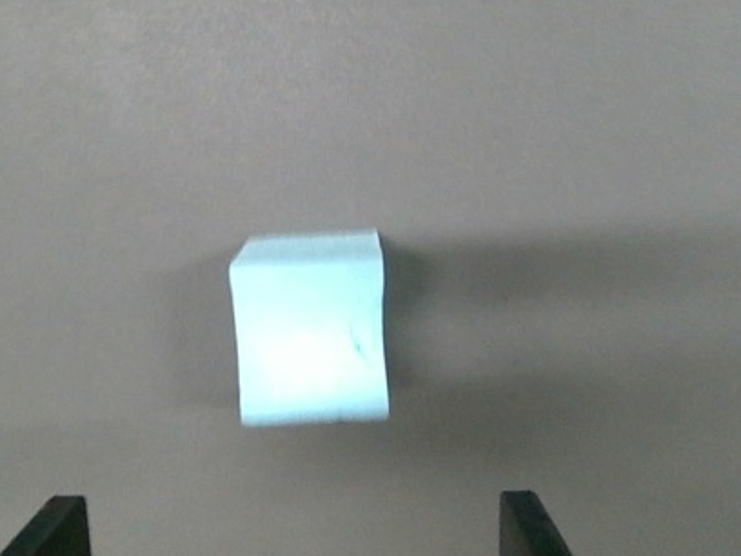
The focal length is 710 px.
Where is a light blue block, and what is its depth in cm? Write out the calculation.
Position in the image: (306, 291)
Edges: (236, 332), (381, 325)
Apparent span = √((381 − 236)² + (332 − 325)²) = 145 px
Actual span ≈ 5.5 cm
Depth = focal length × actual span ÷ apparent span = 710 × 5.5 ÷ 145 = 26.9 cm
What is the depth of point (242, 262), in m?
0.265
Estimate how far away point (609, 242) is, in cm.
31.3
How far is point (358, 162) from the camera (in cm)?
30.9
